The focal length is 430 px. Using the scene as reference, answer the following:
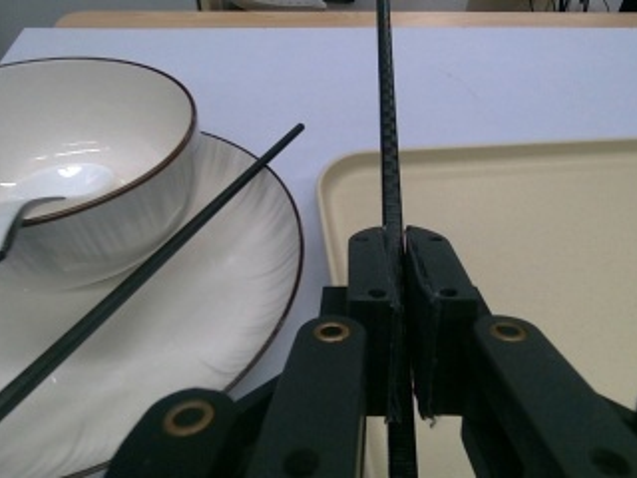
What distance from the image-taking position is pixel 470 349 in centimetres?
7.1

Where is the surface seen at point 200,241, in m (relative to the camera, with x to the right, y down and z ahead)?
(-0.058, 0.002, 0.220)

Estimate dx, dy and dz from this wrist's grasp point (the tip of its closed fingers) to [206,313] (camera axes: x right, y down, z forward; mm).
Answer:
(-67, 25, 81)

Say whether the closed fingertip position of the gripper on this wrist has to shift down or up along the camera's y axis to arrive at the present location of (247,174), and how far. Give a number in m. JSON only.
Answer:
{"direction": "up", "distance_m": 0.039}

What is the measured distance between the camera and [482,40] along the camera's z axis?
1.335 ft

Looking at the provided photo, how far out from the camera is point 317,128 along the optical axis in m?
0.300

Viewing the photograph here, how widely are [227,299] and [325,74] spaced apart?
22.6 centimetres

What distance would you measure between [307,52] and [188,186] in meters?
0.243

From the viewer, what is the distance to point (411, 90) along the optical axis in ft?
1.111

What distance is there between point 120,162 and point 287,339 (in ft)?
0.396

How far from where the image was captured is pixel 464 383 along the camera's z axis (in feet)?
0.251

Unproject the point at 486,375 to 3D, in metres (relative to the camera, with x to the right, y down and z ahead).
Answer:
(0.026, 0.021, 0.064)

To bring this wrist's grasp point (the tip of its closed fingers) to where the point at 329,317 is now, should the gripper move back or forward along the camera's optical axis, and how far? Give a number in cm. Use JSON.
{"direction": "back", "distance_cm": 3.8}

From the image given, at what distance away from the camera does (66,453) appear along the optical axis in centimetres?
14.9

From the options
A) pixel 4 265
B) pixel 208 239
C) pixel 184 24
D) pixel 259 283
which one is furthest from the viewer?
pixel 184 24

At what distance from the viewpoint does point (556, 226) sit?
23.9 centimetres

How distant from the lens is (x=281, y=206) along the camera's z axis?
212 mm

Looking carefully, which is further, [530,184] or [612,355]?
[530,184]

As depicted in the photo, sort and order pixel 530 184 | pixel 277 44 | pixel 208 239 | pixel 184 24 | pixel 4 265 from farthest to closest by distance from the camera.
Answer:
1. pixel 184 24
2. pixel 277 44
3. pixel 530 184
4. pixel 208 239
5. pixel 4 265

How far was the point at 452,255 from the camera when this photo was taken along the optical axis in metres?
0.089

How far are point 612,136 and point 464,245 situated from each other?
0.587 ft

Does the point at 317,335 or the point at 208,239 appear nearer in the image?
the point at 317,335

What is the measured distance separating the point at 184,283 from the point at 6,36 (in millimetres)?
1441

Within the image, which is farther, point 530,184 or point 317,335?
point 530,184

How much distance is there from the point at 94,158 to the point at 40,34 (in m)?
0.243

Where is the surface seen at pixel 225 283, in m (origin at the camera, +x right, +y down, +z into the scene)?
(-0.042, 0.021, 0.204)

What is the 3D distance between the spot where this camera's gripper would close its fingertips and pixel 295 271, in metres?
0.073
